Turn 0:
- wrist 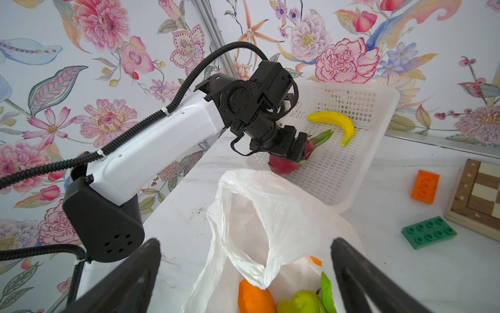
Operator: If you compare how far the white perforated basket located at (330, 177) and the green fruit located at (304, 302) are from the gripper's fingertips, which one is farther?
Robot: white perforated basket
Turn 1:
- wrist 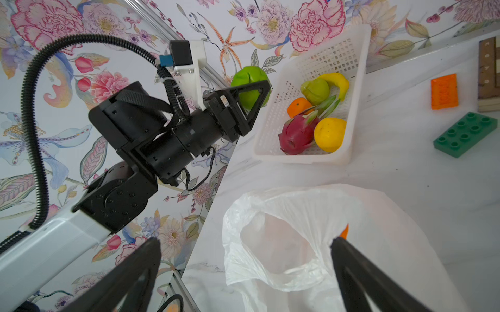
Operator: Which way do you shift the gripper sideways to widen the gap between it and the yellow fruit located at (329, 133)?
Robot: left
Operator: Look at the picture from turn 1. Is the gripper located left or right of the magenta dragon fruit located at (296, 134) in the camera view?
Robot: left
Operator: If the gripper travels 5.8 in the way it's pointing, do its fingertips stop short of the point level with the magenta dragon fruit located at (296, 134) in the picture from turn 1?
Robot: Yep.
